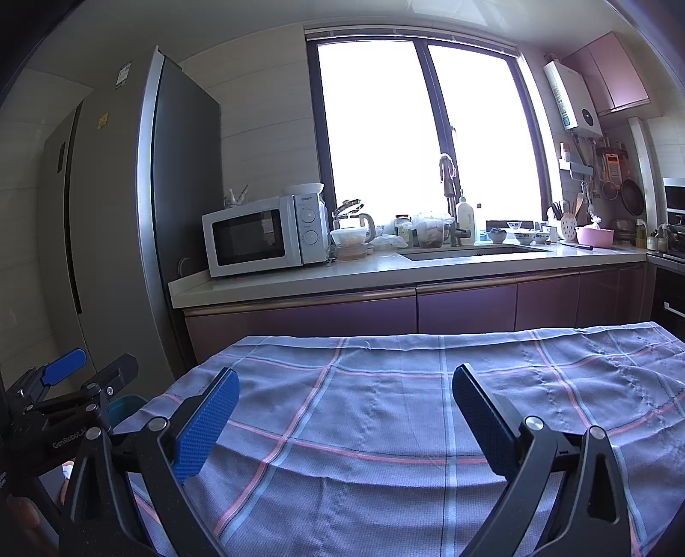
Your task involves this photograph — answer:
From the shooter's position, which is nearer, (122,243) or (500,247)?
(122,243)

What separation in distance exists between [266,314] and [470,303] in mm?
584

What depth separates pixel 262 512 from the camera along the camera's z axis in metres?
0.154

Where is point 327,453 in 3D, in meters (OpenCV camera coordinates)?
(-0.016, 0.152, 0.223)

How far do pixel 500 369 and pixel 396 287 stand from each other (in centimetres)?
42.0

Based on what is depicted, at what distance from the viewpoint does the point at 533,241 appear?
3.443 feet

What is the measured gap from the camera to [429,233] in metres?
1.128

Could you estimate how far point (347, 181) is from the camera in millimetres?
1260

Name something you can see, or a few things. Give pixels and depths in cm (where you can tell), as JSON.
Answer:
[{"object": "sink", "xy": [471, 253]}, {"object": "kitchen counter", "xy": [385, 266], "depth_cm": 75.1}, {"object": "white microwave", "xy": [266, 233], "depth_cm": 86.1}, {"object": "pink bowl", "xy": [594, 237]}, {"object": "tall fridge", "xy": [128, 214], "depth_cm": 55.9}, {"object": "blue checked cloth", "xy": [385, 411], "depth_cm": 27.9}]

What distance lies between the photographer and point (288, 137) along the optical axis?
110.8 cm

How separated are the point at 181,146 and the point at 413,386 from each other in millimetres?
1095

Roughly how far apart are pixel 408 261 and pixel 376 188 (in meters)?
0.645

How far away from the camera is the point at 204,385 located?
348 mm

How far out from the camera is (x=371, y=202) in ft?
4.206

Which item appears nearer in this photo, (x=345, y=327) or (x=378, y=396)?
(x=378, y=396)

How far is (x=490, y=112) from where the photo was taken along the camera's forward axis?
1133 mm

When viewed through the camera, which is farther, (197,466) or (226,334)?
(226,334)

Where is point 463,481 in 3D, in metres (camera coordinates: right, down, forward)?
(0.100, 0.154, 0.164)
